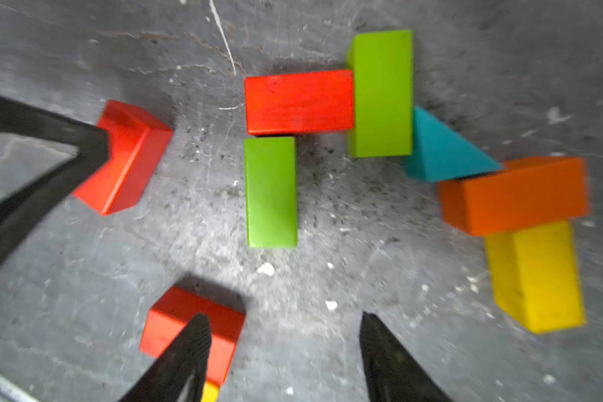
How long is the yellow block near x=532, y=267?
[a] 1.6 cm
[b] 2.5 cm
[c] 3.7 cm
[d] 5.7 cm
[d] 5.7 cm
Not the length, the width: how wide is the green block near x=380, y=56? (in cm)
3.0 cm.
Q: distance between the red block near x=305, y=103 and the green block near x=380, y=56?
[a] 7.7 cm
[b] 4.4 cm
[b] 4.4 cm
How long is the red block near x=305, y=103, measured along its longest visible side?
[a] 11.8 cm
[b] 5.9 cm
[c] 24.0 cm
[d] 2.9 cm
[b] 5.9 cm
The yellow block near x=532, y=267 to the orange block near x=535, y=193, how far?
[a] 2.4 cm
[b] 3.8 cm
[b] 3.8 cm
